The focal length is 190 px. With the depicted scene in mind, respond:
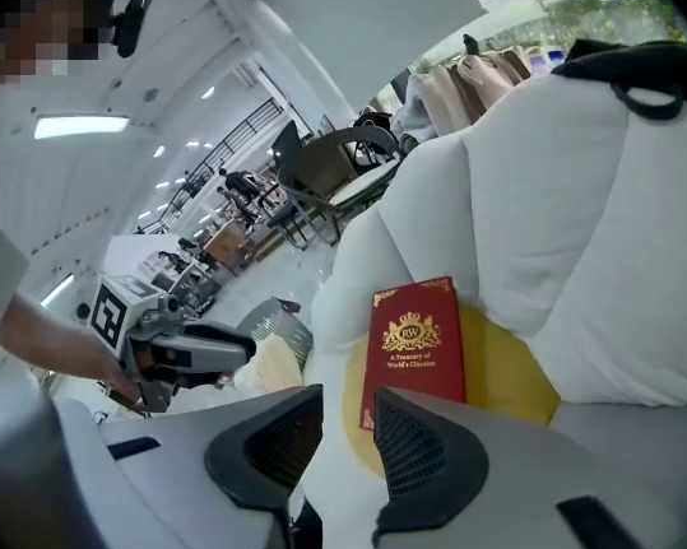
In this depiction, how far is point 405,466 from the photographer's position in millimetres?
66

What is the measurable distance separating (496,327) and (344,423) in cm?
35.5

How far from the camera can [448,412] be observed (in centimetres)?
6.7

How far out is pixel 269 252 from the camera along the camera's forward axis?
2732mm

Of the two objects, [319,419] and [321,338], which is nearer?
[319,419]

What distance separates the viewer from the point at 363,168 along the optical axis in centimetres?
131.7

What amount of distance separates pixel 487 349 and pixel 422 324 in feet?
0.409

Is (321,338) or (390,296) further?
(321,338)

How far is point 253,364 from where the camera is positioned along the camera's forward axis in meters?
0.443

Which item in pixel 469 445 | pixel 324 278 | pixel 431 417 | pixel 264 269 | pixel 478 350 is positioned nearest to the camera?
pixel 469 445

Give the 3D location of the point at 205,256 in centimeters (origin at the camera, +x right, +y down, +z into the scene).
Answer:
(-272.4, -39.3, 340.2)

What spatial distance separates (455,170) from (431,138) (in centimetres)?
42.7

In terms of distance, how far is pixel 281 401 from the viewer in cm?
7.7

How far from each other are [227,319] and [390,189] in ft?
7.318

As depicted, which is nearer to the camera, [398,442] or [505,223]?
[398,442]

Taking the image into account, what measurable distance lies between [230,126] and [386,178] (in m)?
4.539

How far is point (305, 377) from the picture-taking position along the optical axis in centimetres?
48.7

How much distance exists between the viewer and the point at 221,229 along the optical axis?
2.714m

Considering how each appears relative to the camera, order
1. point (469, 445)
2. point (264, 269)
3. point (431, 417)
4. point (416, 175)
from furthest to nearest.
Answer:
point (264, 269) → point (416, 175) → point (431, 417) → point (469, 445)

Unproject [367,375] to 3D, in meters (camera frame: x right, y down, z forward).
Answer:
(0.044, 0.183, 0.322)

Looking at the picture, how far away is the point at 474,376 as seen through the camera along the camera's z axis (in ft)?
0.834

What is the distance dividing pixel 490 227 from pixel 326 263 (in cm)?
114.9

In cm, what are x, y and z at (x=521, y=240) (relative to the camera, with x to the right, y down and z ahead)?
(23.4, -5.0, 19.9)
